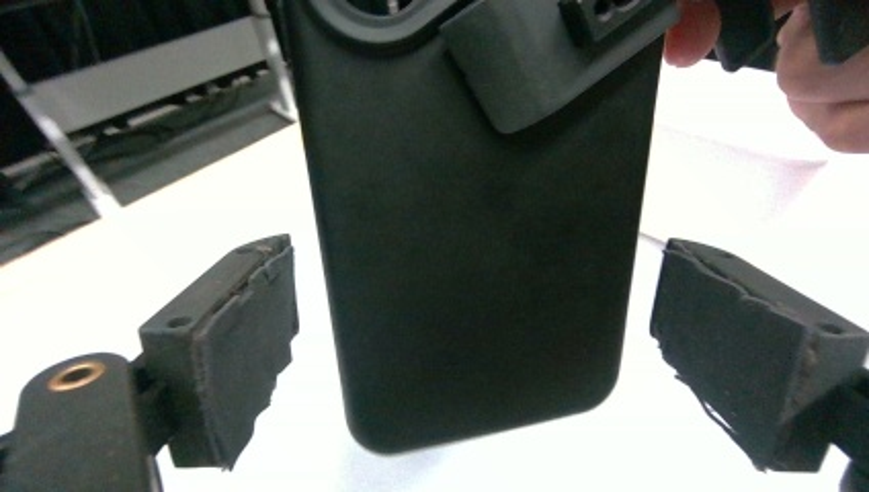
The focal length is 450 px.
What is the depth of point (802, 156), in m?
0.228
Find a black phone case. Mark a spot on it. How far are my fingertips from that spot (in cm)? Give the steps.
Where the fingertips would meet: at (472, 276), depth ≈ 11.4 cm
Black phone case: at (478, 101), depth ≈ 8.0 cm
Ahead = object depth - fingertip depth = 8.0 - 11.4 = -3.4 cm
Right of the fingertips ≈ -0.2 cm
Down from the fingertips ≈ -3.4 cm
Straight-line distance = √(ahead² + right² + down²) = √((-3.4)² + (-0.2)² + (-3.4)²) = 4.8 cm
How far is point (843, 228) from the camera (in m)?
0.324
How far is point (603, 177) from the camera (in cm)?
9.2
